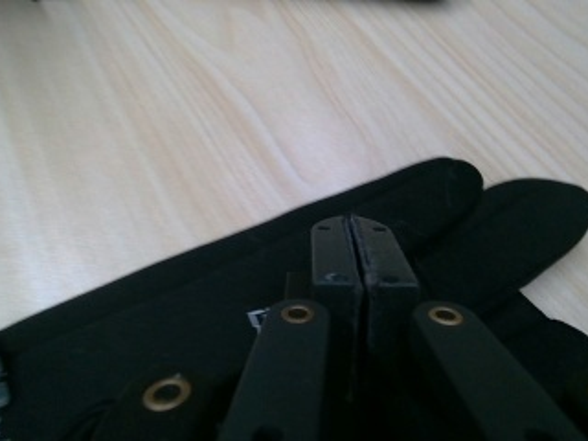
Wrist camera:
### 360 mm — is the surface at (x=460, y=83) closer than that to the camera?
Yes

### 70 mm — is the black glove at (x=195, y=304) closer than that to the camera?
No

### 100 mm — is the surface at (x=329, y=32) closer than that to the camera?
No

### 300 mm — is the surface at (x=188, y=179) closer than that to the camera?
Yes

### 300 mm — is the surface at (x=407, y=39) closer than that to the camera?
Yes

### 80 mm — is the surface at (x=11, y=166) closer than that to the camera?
No

